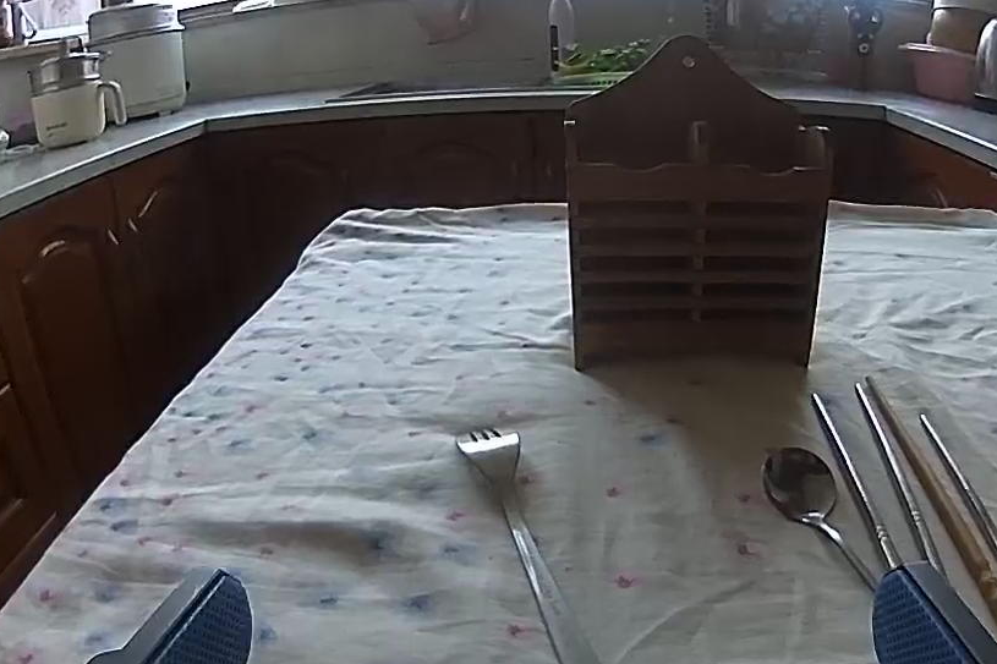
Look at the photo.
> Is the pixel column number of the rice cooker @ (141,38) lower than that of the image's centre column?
Yes.
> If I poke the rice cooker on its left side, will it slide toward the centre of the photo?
Yes.
